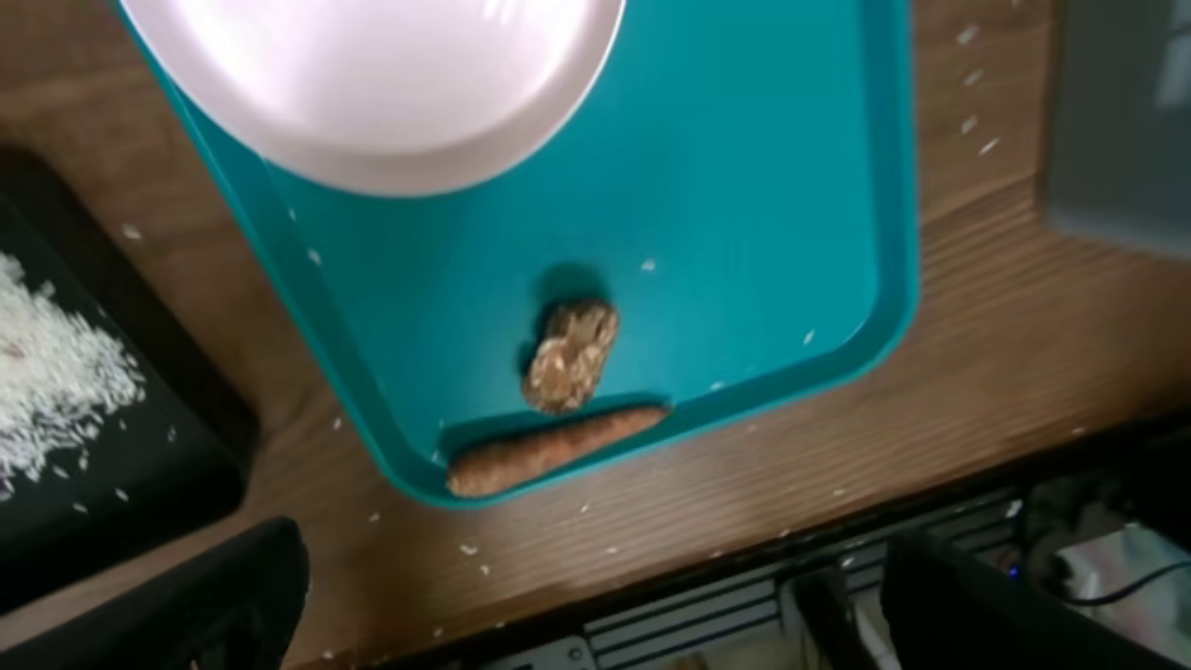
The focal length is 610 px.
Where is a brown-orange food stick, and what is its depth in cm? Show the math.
Position in the image: (555, 447)
Endpoints: (447, 481), (668, 412)
Apparent span = sqrt((668 - 447)**2 + (481 - 412)**2) = 232 px
Actual span ~ 12.3 cm
Distance = focal length * actual span / apparent span = 610 * 12.3 / 232 = 32.3 cm
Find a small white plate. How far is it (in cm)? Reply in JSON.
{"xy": [373, 75], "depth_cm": 24.7}
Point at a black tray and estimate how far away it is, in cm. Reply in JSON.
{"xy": [112, 486], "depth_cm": 30.8}
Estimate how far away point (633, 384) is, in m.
0.334
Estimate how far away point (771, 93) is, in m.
0.280
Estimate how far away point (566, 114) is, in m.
0.252
